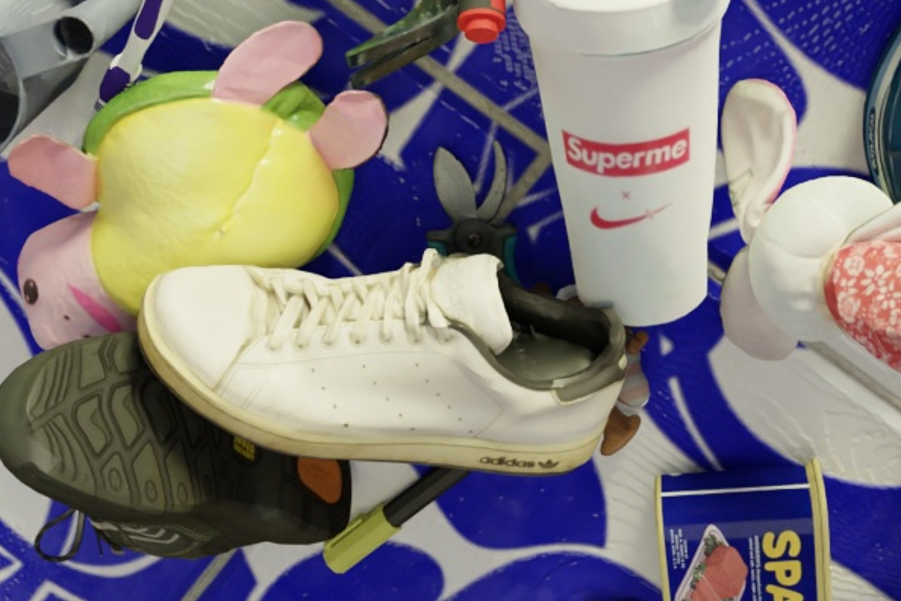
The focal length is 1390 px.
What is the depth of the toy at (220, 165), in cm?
70.9
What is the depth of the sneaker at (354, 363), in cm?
66.3
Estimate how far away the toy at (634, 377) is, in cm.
75.3
